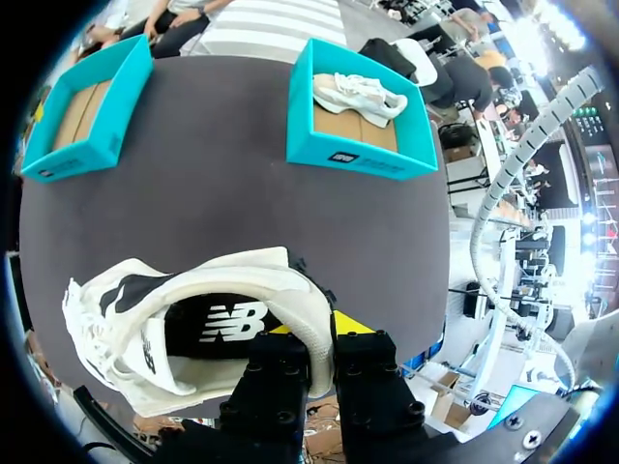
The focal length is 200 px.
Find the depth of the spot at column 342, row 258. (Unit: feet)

1.6

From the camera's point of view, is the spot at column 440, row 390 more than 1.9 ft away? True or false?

true

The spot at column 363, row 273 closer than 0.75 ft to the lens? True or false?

false

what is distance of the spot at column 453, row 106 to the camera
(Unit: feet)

4.0

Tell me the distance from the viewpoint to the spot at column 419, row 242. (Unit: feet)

2.1

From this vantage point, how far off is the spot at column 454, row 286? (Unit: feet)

7.0

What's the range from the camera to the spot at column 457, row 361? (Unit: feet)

8.0

